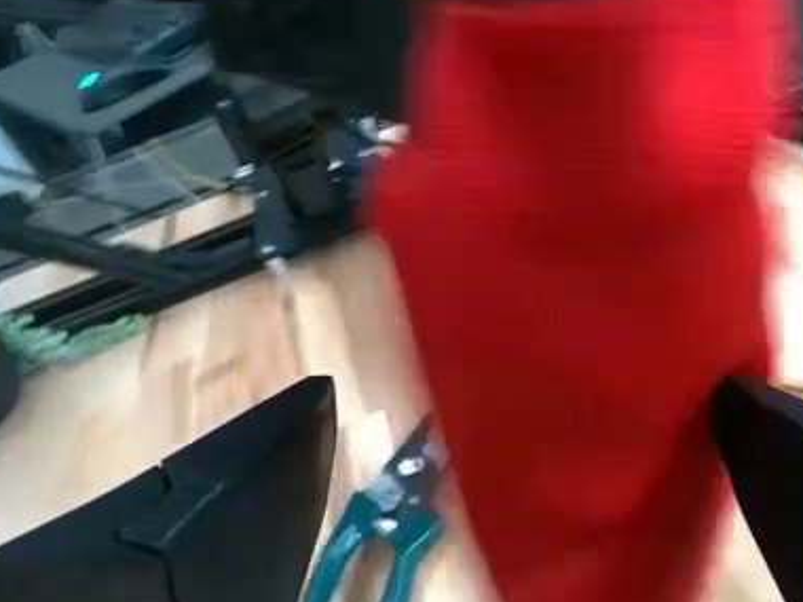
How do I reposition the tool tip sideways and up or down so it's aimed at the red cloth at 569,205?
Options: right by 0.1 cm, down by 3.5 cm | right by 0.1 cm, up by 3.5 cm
right by 0.1 cm, up by 3.5 cm
